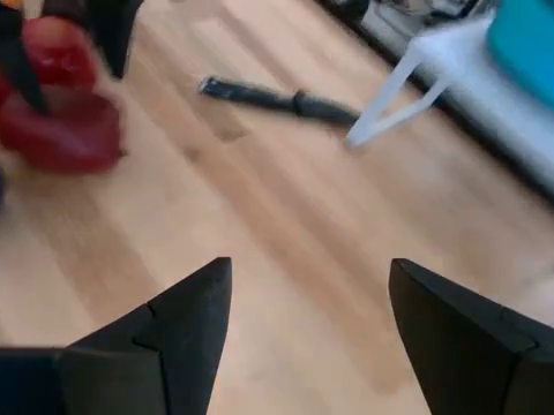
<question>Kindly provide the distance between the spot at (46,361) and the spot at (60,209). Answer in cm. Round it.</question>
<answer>27 cm</answer>
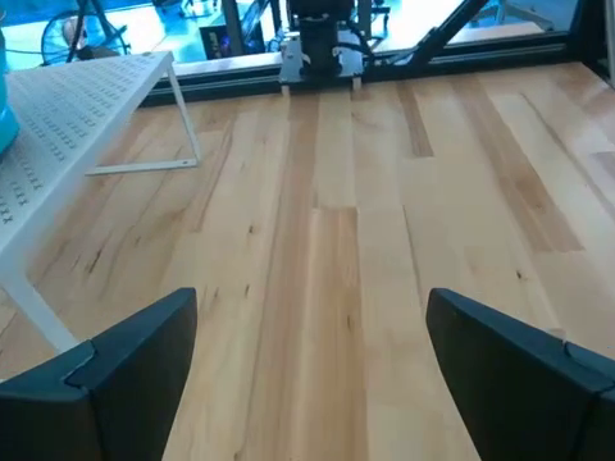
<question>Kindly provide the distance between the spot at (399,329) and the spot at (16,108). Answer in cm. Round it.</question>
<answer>38 cm</answer>
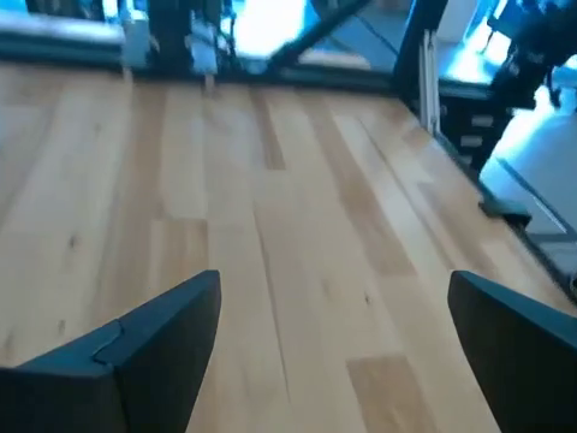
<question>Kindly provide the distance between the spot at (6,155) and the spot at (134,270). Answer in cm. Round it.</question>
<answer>19 cm</answer>
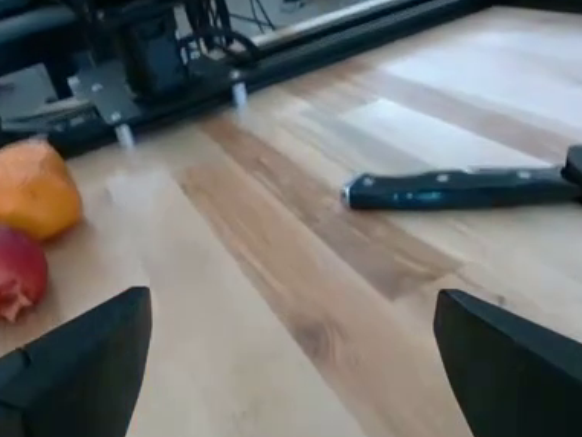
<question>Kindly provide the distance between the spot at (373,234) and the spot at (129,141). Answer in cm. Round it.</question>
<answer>24 cm</answer>
